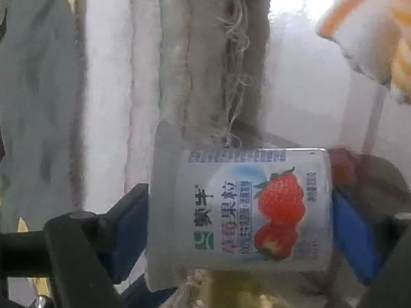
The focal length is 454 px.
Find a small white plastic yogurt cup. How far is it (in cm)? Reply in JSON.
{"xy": [244, 213], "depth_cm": 12.1}
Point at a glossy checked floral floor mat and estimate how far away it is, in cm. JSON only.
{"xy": [307, 10], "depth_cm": 19.6}
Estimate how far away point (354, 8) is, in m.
0.135
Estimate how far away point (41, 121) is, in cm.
30.1
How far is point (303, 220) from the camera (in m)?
0.120
